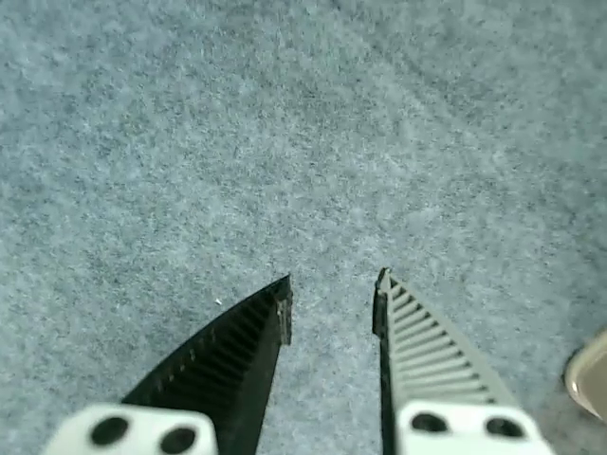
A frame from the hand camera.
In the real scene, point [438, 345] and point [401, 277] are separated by 8 cm, point to point.
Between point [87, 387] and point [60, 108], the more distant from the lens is point [87, 387].
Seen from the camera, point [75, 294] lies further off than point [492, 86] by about 3 cm.
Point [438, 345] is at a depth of 10 cm.
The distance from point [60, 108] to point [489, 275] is 18 cm.
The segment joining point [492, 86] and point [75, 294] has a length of 19 cm.
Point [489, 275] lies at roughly 18 cm from the camera.
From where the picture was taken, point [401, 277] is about 18 cm away.
